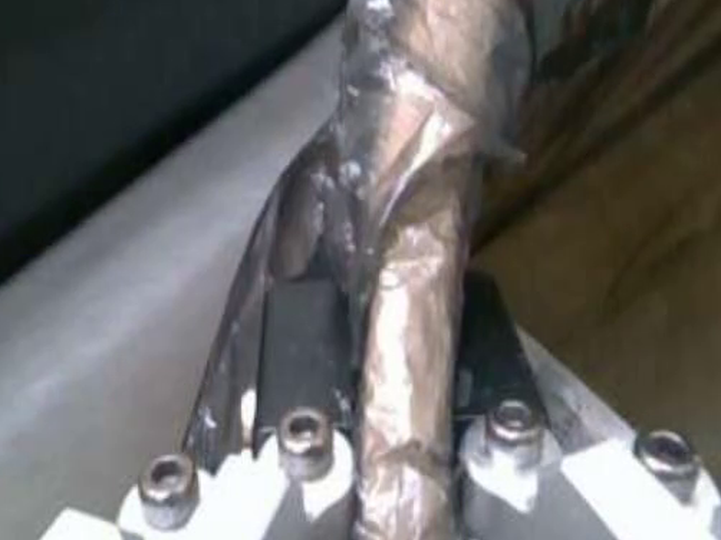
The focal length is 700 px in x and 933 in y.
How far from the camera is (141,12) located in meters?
0.280

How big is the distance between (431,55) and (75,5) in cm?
18.7

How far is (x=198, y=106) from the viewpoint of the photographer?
13.35 inches

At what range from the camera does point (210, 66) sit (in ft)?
1.082

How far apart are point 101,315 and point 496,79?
246 millimetres

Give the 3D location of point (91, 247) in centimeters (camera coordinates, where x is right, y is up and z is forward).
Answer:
(-12.6, 0.8, 32.6)

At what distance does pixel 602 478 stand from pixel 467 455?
2.2cm

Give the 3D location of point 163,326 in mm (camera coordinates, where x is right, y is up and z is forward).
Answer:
(-90, -19, 321)

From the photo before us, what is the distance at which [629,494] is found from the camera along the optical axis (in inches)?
3.33

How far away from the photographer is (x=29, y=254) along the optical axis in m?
0.307

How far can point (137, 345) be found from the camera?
1.036 feet

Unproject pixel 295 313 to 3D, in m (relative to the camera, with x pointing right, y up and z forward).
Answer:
(-0.011, -0.006, 0.124)

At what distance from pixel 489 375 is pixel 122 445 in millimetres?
235

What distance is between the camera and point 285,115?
0.370 m

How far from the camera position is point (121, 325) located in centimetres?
31.6

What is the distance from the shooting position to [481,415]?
110mm

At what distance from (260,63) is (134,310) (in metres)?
0.114

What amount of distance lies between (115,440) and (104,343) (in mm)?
32
